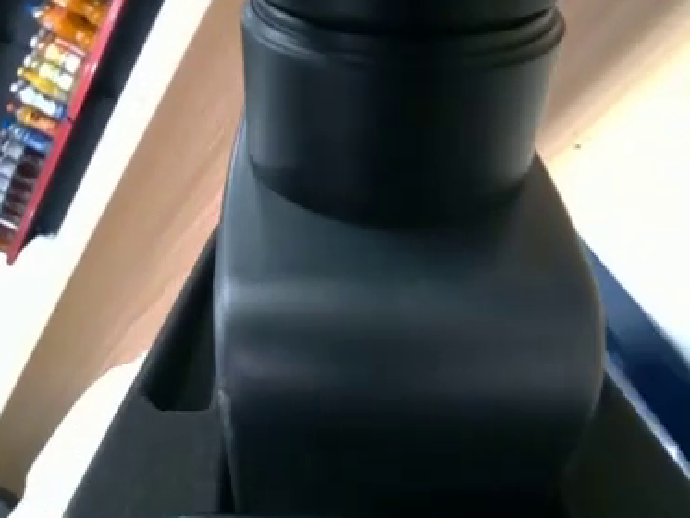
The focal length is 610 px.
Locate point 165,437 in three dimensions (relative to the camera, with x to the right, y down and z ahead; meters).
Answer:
(-0.023, 0.023, 0.078)

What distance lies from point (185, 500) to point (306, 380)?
2.5cm

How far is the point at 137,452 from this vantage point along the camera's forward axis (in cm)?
7.6

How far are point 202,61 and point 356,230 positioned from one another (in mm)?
273

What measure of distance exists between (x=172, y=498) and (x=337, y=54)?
5.2cm

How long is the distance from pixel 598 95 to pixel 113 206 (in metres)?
0.263

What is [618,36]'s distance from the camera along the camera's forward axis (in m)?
0.273

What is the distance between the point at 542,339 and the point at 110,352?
1.915 feet

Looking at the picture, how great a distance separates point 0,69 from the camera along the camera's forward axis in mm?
1856

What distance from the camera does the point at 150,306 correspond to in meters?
0.547

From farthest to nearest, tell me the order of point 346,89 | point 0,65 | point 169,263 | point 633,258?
point 0,65 → point 169,263 → point 633,258 → point 346,89

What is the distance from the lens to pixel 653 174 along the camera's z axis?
224 millimetres

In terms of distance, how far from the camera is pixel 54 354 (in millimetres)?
471

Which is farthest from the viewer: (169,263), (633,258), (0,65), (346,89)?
(0,65)

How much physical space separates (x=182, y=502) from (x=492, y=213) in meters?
0.048

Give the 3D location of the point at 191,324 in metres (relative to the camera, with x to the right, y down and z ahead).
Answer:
(-0.023, 0.010, 0.091)

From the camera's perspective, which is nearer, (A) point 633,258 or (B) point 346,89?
(B) point 346,89

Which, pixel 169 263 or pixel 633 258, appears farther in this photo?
pixel 169 263

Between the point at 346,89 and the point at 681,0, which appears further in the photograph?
the point at 681,0

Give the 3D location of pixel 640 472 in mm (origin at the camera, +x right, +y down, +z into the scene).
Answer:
(35, 26, 75)

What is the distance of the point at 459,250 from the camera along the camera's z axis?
0.061 m

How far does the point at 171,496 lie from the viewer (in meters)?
0.070

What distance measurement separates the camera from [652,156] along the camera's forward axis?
9.01 inches
